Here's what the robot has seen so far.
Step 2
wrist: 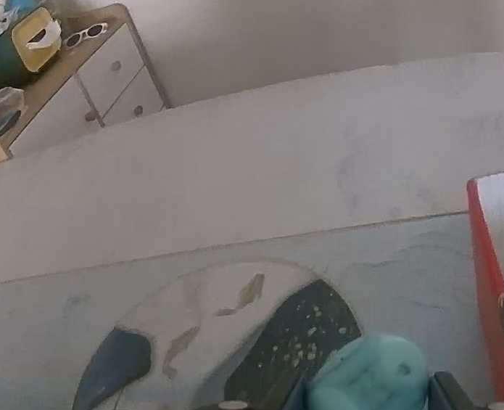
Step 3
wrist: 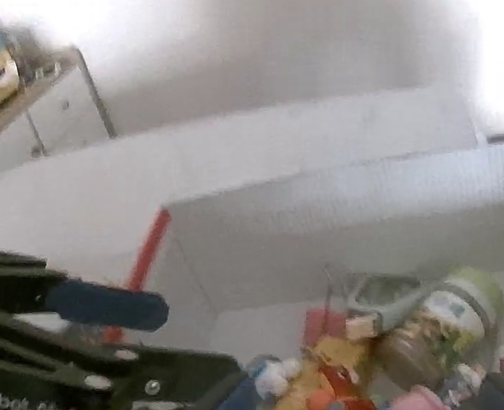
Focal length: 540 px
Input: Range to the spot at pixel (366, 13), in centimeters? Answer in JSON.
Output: {"estimate_cm": 126.6}
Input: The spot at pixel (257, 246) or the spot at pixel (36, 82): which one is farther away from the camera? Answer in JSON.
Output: {"estimate": "spot at pixel (36, 82)"}
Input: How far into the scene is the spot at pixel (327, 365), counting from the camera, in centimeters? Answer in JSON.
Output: {"estimate_cm": 31.1}
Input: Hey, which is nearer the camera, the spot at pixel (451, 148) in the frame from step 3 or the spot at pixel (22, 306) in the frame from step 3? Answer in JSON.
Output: {"estimate": "spot at pixel (22, 306) in the frame from step 3"}
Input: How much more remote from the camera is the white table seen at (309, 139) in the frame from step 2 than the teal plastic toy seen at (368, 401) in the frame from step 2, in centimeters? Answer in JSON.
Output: {"estimate_cm": 46.5}
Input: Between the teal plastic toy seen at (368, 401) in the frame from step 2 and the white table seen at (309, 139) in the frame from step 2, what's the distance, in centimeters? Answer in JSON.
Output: {"estimate_cm": 48.1}
